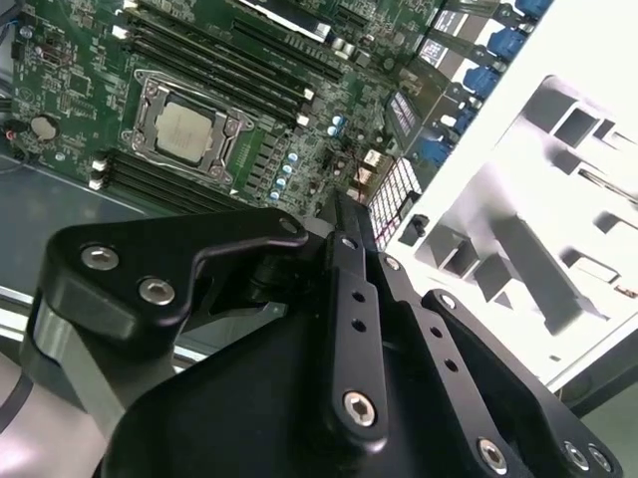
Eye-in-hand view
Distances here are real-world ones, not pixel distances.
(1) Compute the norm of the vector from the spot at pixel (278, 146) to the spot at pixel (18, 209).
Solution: approx. 25.1 cm
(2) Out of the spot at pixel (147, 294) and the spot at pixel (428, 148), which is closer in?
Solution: the spot at pixel (147, 294)
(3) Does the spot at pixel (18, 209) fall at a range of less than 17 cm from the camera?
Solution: nope
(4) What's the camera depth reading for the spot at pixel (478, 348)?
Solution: approx. 10.5 cm
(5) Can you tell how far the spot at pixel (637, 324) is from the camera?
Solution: approx. 46.4 cm
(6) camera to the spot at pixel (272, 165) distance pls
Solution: approx. 35.3 cm
